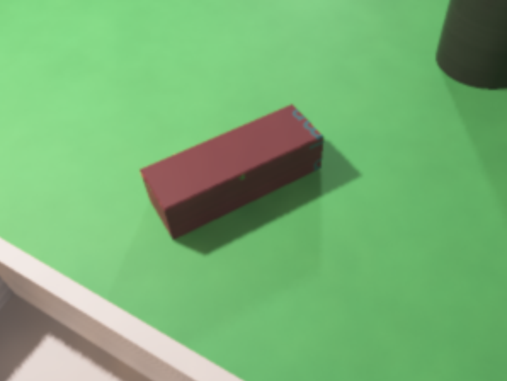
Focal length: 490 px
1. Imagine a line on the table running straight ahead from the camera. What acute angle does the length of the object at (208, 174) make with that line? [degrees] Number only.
62
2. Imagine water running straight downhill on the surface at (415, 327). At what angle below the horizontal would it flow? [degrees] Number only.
0
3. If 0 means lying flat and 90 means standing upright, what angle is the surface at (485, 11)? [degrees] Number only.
89
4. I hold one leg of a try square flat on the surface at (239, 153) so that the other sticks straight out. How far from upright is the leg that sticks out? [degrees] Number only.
0
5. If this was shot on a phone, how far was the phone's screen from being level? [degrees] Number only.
39
